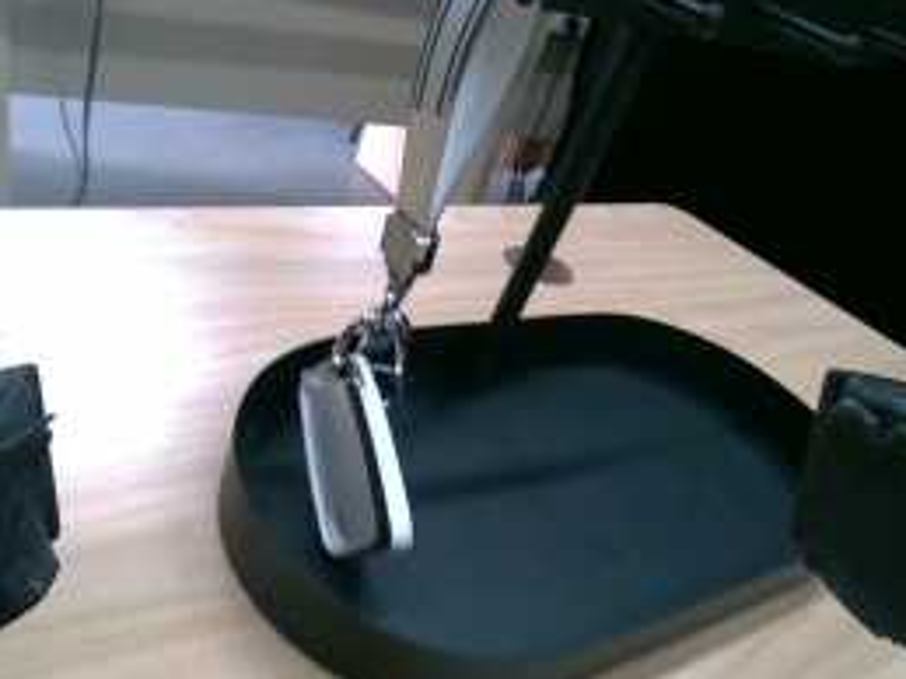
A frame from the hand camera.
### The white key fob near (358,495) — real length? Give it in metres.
0.063 m

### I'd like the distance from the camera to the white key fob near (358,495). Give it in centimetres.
24.2 cm

